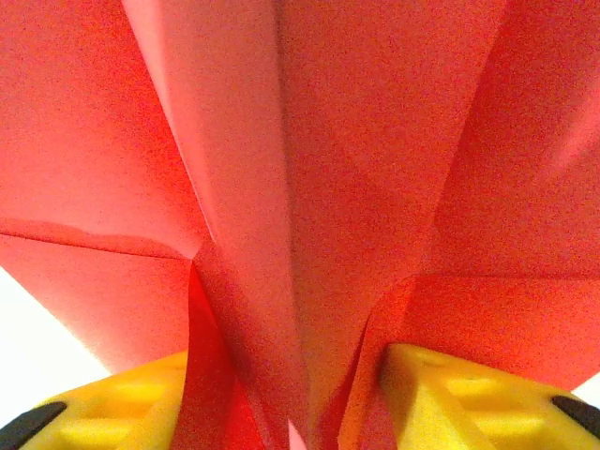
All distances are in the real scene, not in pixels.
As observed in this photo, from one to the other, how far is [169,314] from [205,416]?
29 millimetres

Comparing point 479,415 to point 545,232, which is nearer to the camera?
point 479,415

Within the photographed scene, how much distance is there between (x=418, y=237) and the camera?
0.277 feet

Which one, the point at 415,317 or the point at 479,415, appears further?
the point at 415,317

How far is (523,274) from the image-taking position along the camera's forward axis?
8.6 cm

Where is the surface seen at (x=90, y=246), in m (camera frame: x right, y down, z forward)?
(-0.051, 0.005, 0.089)

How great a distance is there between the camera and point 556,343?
0.287 feet

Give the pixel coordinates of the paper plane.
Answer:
(355,140)

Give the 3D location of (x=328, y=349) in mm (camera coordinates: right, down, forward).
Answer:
(6, 27, 81)

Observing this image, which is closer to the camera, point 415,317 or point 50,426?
point 50,426

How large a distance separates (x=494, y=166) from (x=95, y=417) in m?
0.09

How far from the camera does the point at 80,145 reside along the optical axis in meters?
0.08

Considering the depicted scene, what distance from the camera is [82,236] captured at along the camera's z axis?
0.289 ft

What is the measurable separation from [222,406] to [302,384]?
0.02m

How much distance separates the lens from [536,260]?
0.277ft

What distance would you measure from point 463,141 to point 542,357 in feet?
0.18

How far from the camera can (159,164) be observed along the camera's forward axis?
0.08 m

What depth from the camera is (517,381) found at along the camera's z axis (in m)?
0.07
